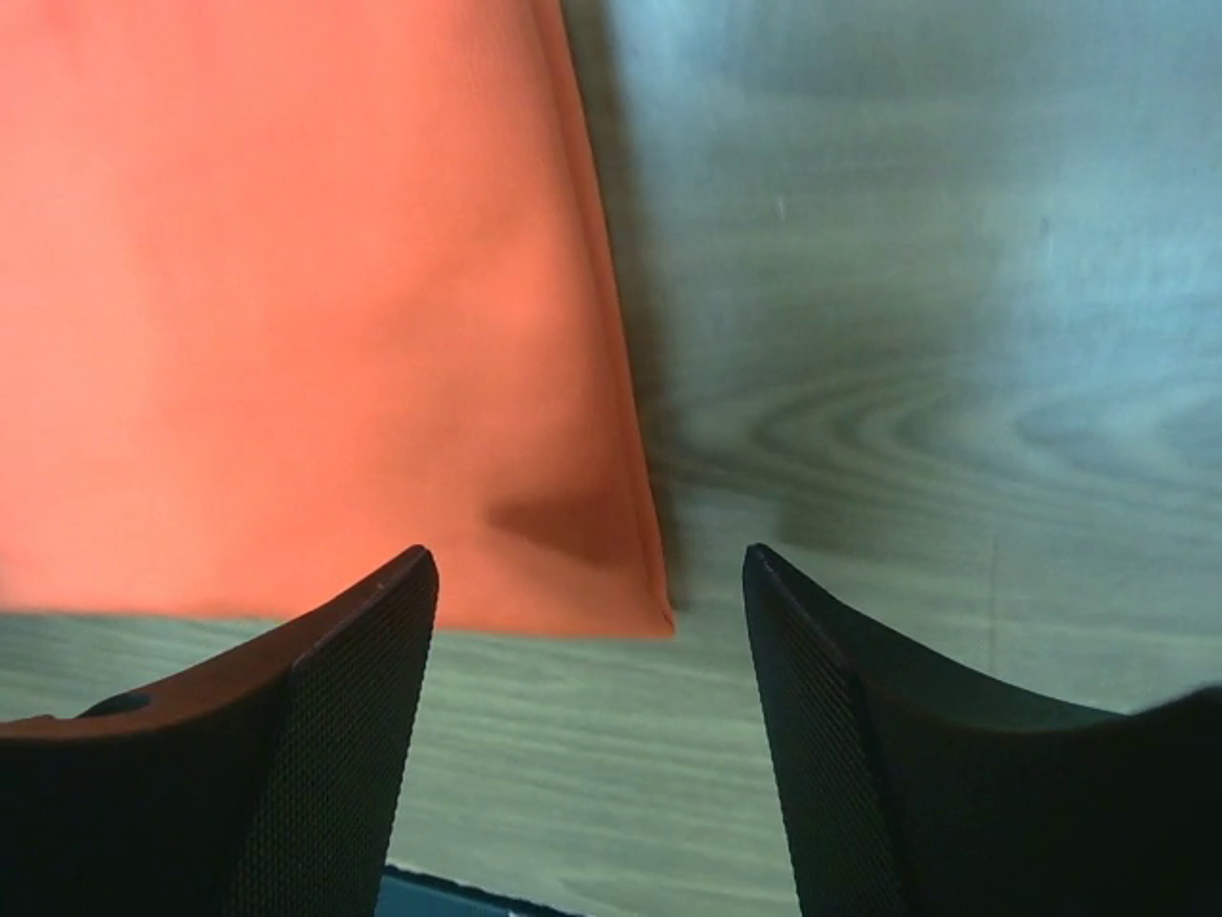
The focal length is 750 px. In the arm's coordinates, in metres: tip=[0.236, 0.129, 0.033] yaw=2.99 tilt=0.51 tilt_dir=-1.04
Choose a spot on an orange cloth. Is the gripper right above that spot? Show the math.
Orange cloth: pixel (312, 335)
Where the gripper would land: (601, 537)
Error right in the image ≈ -0.060 m
Error up in the image ≈ 0.039 m
Image right, in the arm's axes = (cos(yaw), sin(yaw)) = (cos(2.99), sin(2.99)) = (-0.989, 0.151)
Image up, in the arm's axes = (-sin(yaw), cos(yaw)) = (-0.151, -0.989)
Move = error right · image right + error up · image up = -0.060 · (-0.989, 0.151) + 0.039 · (-0.151, -0.989) = (0.053, -0.048) m
Target = tip + move = (0.236, 0.129) + (0.053, -0.048) = (0.289, 0.081) m
Length of the move = √(0.053² + (-0.048)²) = 0.072 m
Lined up (within 0.02 m)? 0.072 ≥ 0.02, so no
